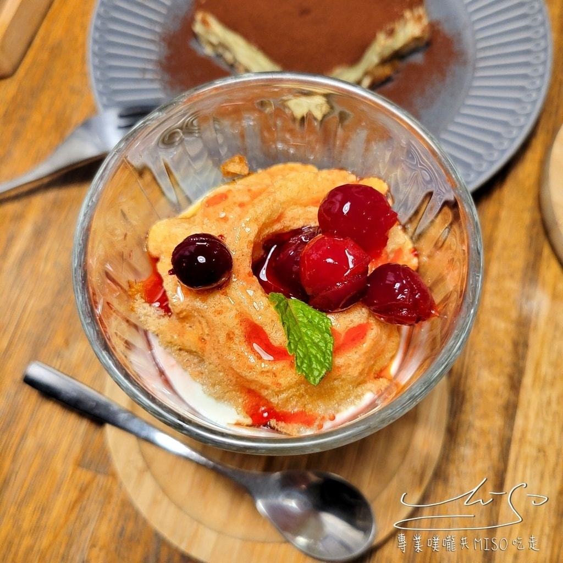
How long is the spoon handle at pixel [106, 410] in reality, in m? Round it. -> Approx. 0.07 m.
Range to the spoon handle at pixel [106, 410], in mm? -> Approx. 267 mm.
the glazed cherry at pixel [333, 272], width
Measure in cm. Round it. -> Approx. 2 cm.
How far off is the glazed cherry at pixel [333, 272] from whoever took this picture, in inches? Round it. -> Approx. 9 in.
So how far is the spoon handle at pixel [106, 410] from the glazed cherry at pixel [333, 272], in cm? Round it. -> Approx. 9 cm.
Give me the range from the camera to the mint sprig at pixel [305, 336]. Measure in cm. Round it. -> Approx. 23 cm.
